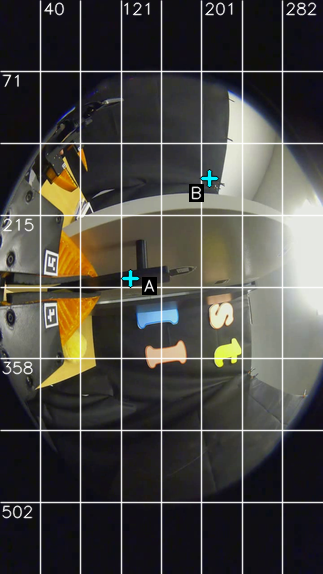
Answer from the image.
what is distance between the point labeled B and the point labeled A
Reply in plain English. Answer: Around 1.377 m, point to point.
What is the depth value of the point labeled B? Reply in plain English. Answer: It's 0.920 m away.
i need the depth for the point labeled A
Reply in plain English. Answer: It's 0.106 m away.
